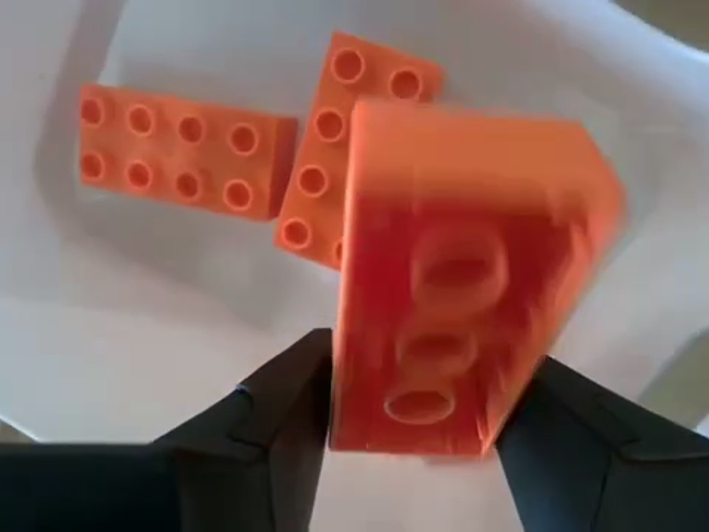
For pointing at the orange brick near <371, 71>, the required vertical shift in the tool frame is up.
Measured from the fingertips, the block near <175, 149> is 3.6 in away.
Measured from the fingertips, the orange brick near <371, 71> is 2.9 in away.
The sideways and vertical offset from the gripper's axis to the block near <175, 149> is 2.6 in to the left and 1.6 in up.
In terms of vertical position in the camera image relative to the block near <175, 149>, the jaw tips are further down.
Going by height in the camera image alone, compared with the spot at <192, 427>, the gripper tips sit higher.
